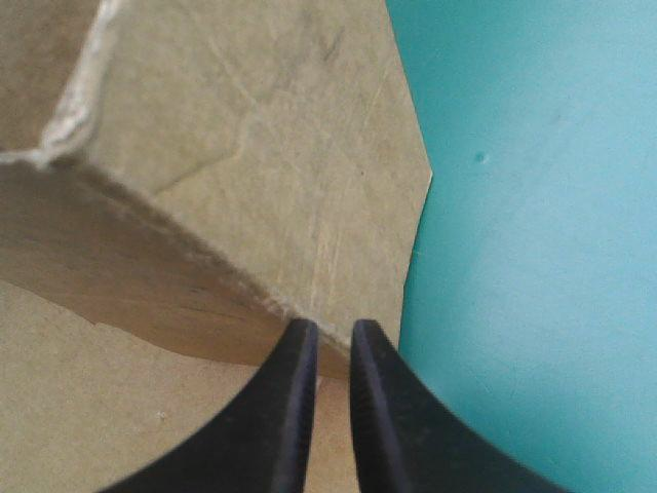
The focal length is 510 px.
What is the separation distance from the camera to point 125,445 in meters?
0.257

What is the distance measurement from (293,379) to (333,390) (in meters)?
0.141

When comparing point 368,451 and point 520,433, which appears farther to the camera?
point 520,433

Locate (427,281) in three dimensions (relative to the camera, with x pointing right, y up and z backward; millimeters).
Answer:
(46, -27, -231)

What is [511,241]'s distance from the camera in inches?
8.82

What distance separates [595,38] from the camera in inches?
9.42

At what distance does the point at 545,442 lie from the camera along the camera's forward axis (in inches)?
7.72

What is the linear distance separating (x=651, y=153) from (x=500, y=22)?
0.098 m

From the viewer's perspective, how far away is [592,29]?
241mm

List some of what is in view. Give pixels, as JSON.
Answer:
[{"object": "narrower strip", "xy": [329, 169]}]

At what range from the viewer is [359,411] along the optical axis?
0.328ft

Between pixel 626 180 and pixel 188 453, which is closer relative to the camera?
pixel 188 453

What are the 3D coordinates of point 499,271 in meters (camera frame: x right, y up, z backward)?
(0.075, -0.021, -0.222)

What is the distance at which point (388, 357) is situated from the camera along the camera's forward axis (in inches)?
3.85

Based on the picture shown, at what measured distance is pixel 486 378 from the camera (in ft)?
0.690

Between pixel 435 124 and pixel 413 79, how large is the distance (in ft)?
0.101

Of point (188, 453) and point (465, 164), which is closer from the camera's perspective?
point (188, 453)

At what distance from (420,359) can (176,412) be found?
124 mm
